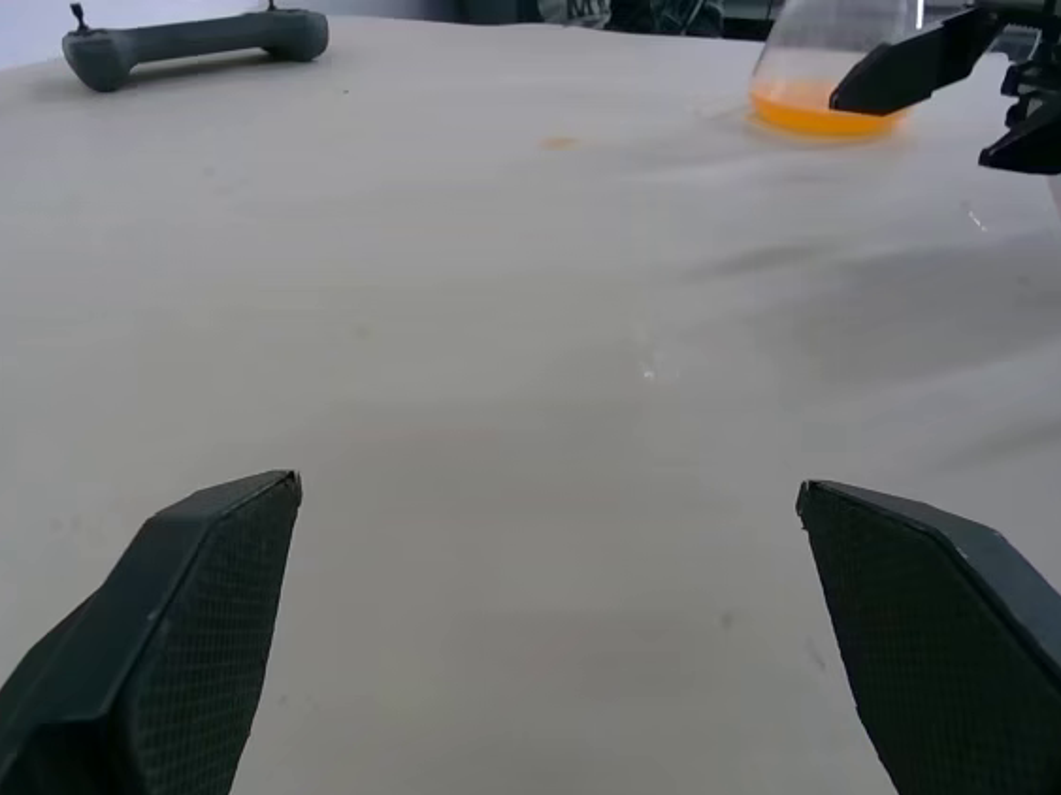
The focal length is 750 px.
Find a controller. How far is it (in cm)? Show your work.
Pixel: (104, 55)
Edges: (63, 48), (326, 43)
Size in pixels = sqrt((326 - 63)^2 + (48 - 43)^2) = 263 px
Real size ≈ 20.0 cm
Distance = focal length * real size / size in pixels = 750 * 20.0 / 263 = 57.0 cm
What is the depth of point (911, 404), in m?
0.237
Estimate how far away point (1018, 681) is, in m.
0.062
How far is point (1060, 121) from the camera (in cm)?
26.4
